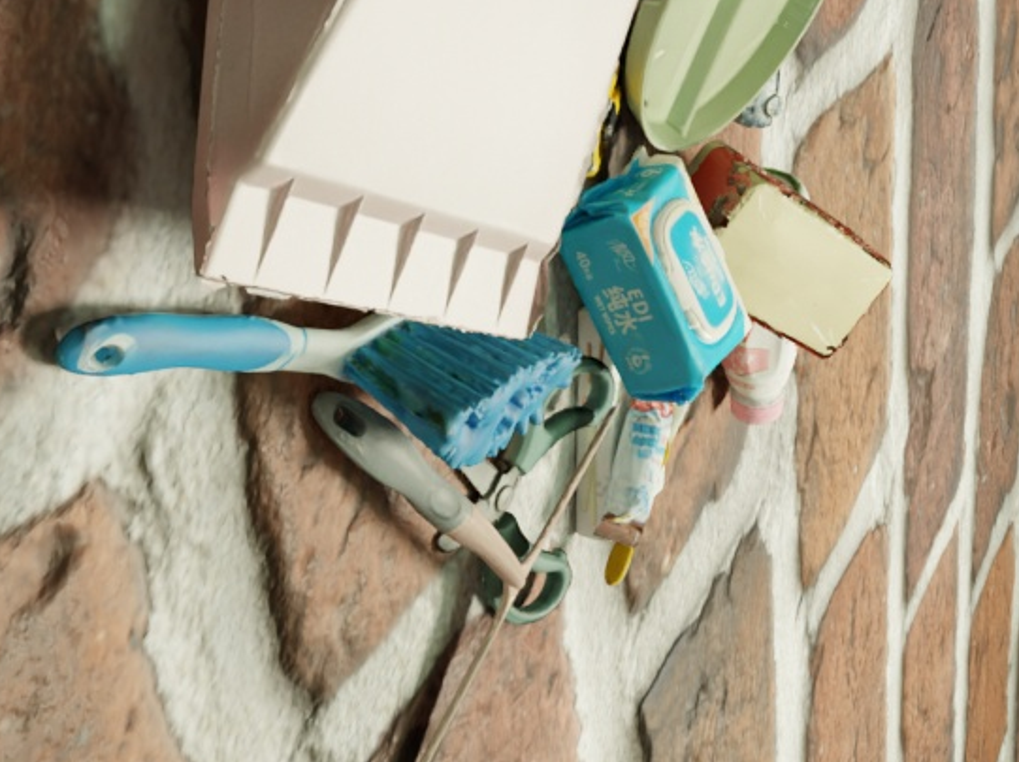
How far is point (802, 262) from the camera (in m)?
1.103
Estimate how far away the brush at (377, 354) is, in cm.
75.8
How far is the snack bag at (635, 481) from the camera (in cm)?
106.3
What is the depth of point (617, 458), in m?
1.083
